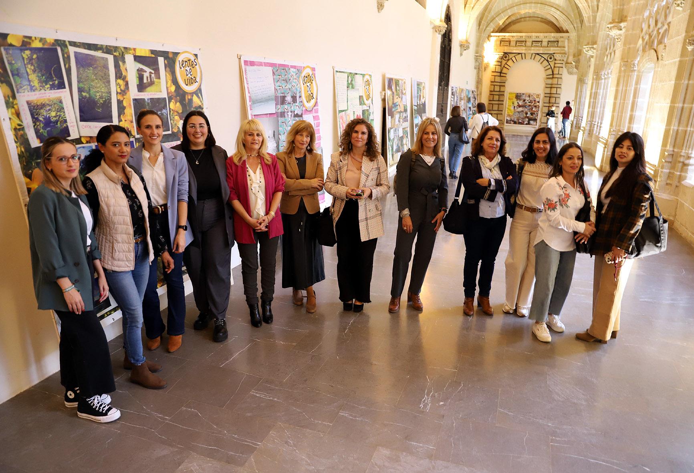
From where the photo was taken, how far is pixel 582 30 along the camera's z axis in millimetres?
24125

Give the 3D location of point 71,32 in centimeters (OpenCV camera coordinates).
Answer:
(-188, -140, 312)

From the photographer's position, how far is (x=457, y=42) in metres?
18.0

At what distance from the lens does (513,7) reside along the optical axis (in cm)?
2606

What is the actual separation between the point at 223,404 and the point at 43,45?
102 inches

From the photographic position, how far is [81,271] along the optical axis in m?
2.57

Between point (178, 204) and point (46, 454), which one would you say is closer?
point (46, 454)

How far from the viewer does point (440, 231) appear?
7.00 metres

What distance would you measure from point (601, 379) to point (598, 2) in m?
22.2

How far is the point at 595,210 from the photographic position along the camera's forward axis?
3.62 metres

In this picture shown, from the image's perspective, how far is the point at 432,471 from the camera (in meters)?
2.49

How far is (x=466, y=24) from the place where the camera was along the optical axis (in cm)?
1878

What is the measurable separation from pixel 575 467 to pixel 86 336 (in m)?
2.88

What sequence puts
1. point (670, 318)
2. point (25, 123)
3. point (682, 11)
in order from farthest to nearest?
point (682, 11) → point (670, 318) → point (25, 123)

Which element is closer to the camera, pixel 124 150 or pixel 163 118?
pixel 124 150

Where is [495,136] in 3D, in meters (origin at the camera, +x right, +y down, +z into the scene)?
(1.22, -0.82, 3.74)

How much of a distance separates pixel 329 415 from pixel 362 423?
0.22 meters

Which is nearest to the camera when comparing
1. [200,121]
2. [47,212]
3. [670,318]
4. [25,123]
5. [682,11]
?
[47,212]

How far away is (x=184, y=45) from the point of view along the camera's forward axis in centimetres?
420

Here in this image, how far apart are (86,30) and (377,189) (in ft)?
8.03

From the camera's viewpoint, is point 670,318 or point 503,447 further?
point 670,318

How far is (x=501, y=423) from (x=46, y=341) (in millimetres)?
3126

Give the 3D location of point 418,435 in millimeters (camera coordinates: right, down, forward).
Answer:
(431, 1203, 2764)
